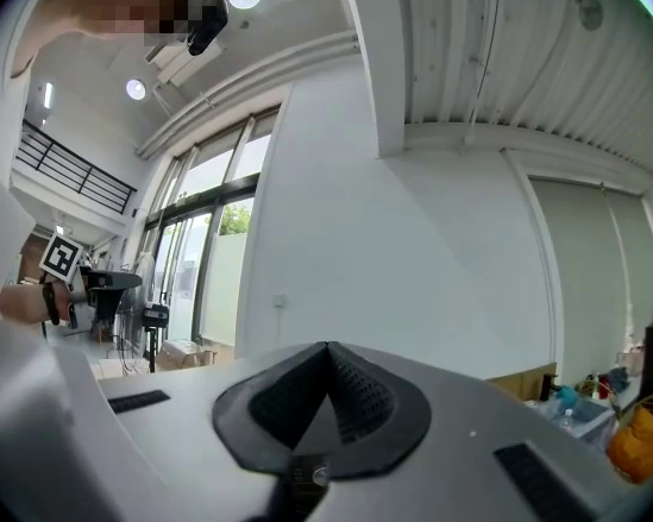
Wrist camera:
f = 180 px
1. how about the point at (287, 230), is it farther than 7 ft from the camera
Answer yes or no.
no
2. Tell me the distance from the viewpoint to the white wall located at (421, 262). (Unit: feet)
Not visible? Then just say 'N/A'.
The distance from the camera to the white wall located at (421, 262) is 3.5 ft.
